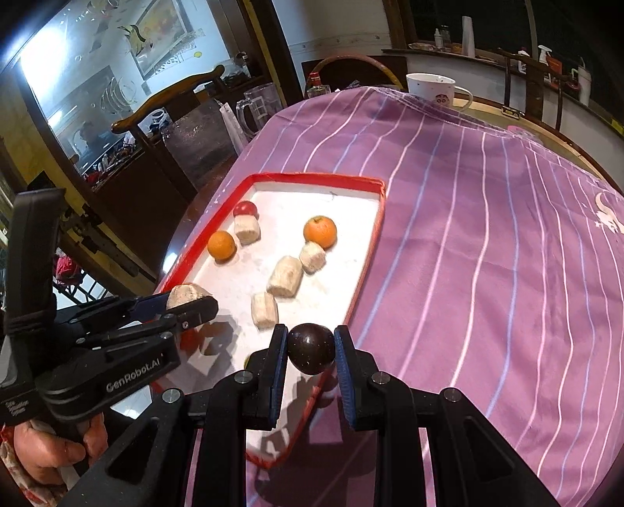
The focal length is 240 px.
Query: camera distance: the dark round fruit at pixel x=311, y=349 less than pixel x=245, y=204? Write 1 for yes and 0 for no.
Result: 1
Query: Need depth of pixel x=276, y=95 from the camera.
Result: I'd estimate 0.45 m.
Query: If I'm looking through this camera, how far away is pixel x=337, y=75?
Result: 1.29 m from the camera.
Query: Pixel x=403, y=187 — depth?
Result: It's roughly 0.27 m from the lens.
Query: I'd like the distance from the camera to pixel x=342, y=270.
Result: Around 0.23 m.
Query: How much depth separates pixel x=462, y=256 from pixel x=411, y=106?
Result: That's about 0.15 m.
